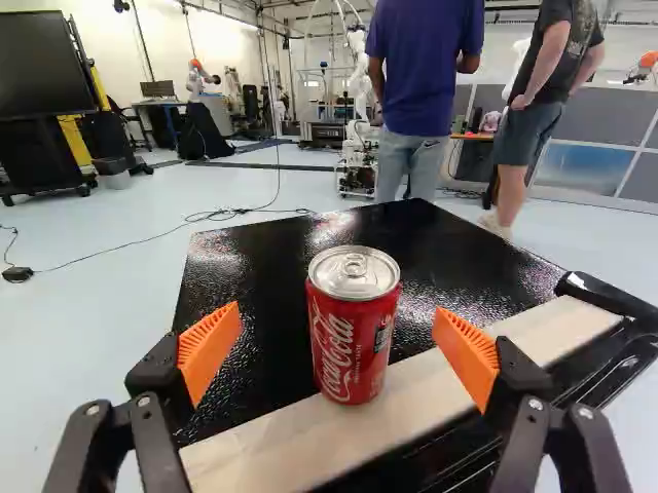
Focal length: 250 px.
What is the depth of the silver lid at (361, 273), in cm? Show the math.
Physical span ≈ 5.2 cm
Edge pixels: (308, 273), (399, 273)
Span in the image = 399 - 308 = 91 px
Distance = focal length × physical span / span in the image = 250 × 5.2 / 91 = 14.3 cm
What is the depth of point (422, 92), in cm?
133.0
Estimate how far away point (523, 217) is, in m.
2.499
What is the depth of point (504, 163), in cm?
172.3
